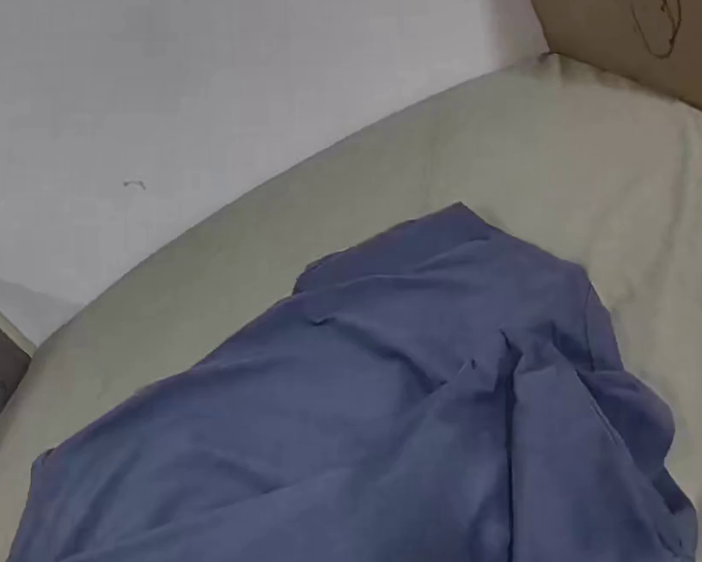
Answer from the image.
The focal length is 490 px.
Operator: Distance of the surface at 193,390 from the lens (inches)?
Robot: 18.1 in
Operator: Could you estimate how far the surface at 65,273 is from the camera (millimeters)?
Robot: 1147 mm
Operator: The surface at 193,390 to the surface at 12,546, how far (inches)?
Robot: 12.9 in
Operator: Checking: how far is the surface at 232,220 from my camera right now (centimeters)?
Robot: 93.7 cm
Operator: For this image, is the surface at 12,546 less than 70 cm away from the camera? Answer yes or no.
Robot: yes
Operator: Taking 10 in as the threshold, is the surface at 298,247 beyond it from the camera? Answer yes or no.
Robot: yes
